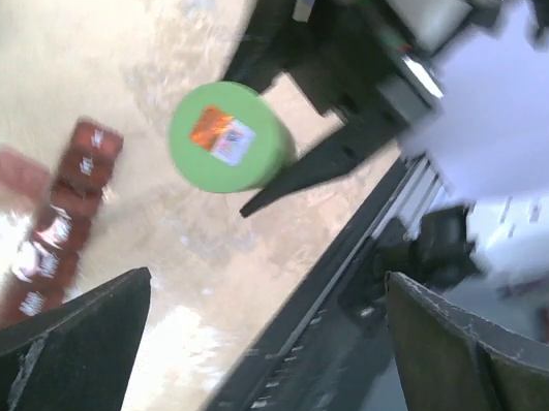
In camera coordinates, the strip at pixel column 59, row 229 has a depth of 30.5 centimeters.
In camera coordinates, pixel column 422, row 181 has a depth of 70.8 centimeters.
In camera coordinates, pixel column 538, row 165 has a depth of 64.7 centimeters.
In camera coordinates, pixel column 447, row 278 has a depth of 44.3 centimeters.
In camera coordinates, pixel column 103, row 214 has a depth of 35.3 centimeters.
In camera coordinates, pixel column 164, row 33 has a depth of 46.0 centimeters.
